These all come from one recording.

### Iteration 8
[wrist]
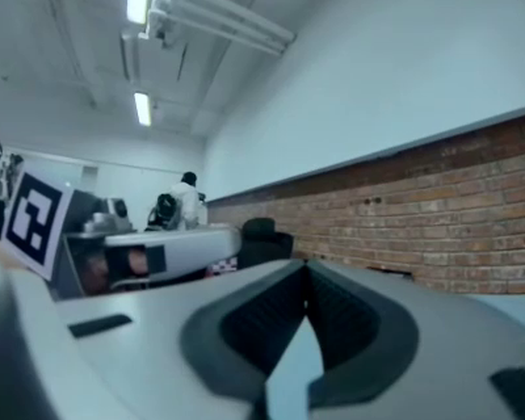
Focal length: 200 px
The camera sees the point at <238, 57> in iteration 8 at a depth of 2.03 meters.

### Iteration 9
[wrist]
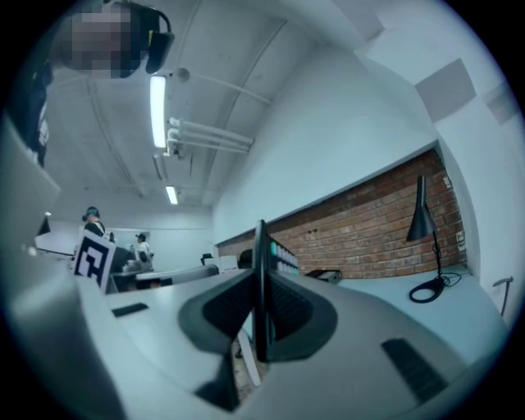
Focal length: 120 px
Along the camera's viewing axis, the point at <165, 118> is 1.17 meters out.
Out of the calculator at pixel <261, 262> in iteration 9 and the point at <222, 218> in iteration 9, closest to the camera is the calculator at pixel <261, 262> in iteration 9.
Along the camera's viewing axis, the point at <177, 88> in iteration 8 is 2.85 meters out.
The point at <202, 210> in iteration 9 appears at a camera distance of 4.44 meters.
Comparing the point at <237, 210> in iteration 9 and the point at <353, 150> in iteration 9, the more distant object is the point at <237, 210> in iteration 9.
